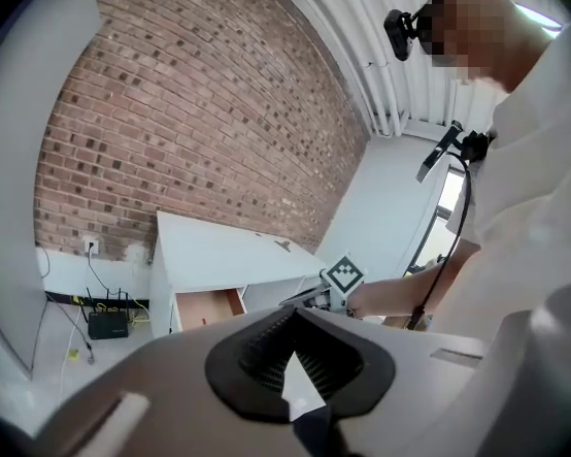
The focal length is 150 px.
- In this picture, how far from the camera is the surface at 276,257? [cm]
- The depth is 99.8 cm.
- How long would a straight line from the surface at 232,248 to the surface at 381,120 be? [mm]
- Roughly 2152 mm in a straight line.
